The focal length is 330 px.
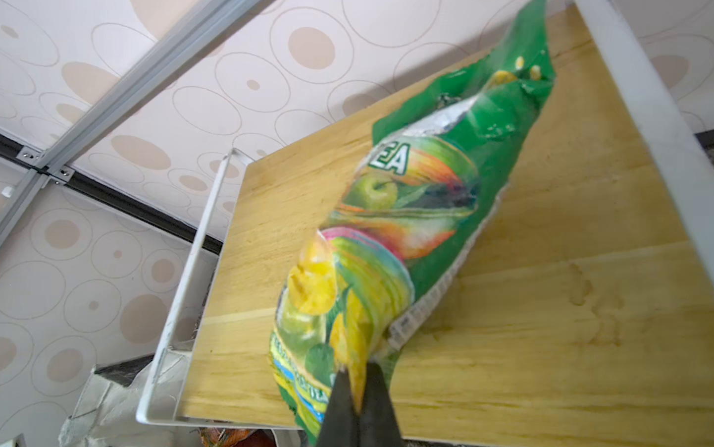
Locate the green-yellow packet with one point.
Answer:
(399, 234)

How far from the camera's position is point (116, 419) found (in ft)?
1.595

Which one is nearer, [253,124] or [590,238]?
[590,238]

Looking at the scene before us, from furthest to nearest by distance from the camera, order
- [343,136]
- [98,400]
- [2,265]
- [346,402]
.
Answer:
[2,265]
[98,400]
[343,136]
[346,402]

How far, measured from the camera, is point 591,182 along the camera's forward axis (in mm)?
137

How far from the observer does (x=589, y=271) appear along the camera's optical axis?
0.127 meters

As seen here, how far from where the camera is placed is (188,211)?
863 millimetres

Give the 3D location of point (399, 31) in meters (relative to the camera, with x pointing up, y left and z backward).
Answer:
(0.204, -0.048, -0.359)

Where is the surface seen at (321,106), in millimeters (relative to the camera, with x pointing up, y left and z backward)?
(163, 53, -480)

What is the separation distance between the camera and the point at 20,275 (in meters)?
0.664

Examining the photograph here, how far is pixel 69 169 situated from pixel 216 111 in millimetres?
448

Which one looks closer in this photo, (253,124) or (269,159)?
(269,159)

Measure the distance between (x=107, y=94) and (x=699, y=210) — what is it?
611 millimetres

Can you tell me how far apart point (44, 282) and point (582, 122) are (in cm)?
92.8

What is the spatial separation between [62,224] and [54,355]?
24.7 cm

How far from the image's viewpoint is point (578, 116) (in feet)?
0.496

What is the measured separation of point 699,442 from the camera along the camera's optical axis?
0.097 meters

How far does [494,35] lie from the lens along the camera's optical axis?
34.7 cm
